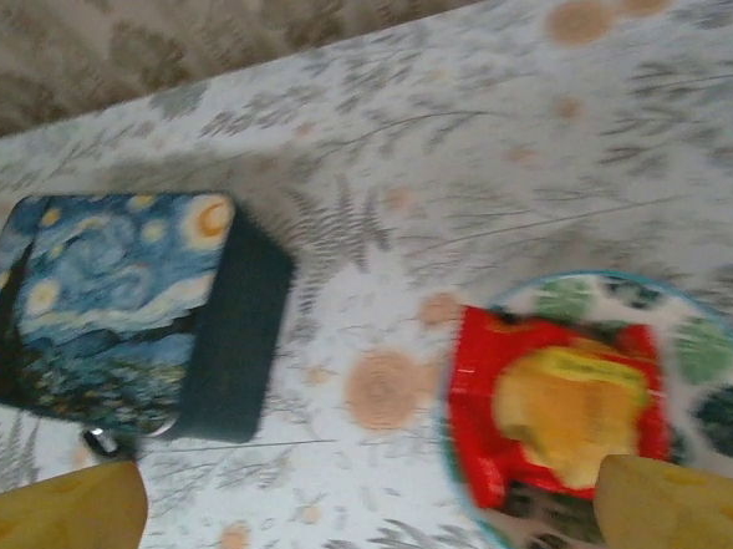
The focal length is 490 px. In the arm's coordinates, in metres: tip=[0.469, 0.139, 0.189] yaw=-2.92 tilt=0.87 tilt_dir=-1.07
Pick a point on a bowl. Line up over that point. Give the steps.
Bowl: pixel (704, 355)
Going straight down, the gripper lands at: (460, 490)
Gap right in the image ≈ 0.101 m
Gap up in the image ≈ 0.048 m
Image right, in the arm's axes = (cos(yaw), sin(yaw)) = (cos(-2.92), sin(-2.92)) = (-0.976, -0.220)
Image up, in the arm's axes = (-sin(yaw), cos(yaw)) = (0.220, -0.976)
Move = gap right · image right + gap up · image up = 0.101 · (-0.976, -0.220) + 0.048 · (0.220, -0.976) = (-0.088, -0.069) m
New position = tip + move = (0.469, 0.139) + (-0.088, -0.069) = (0.381, 0.070) m
Distance to move = √((-0.088)² + (-0.069)²) = 0.112 m
Lined up already (within 0.02 m)? 0.112 ≥ 0.02, so no
